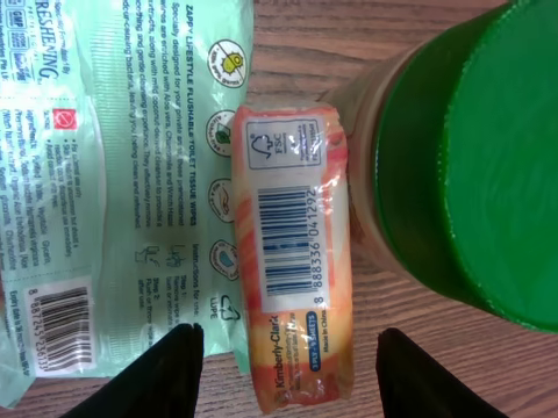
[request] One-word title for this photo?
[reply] Toiletries
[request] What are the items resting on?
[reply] They are resting on a brown wood-grain surface.
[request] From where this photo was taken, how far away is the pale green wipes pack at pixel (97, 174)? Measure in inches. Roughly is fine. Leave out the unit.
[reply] 4
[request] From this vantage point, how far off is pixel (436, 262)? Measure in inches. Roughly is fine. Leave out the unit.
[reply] 3
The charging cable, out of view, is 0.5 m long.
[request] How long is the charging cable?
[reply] 0.5 m
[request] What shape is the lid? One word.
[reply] Round
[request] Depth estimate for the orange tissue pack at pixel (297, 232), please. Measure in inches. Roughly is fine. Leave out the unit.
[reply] 3
